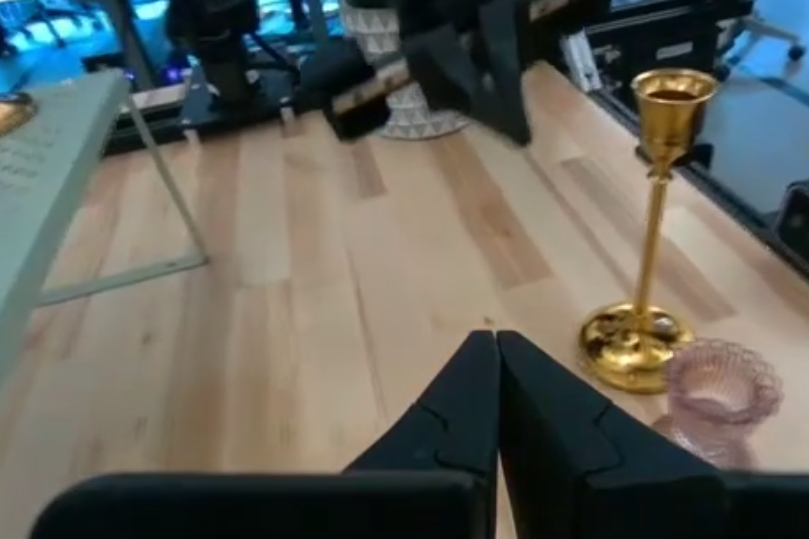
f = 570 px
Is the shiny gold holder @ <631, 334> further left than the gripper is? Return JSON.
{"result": false}
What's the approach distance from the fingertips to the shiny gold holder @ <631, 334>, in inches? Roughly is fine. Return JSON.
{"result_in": 8}
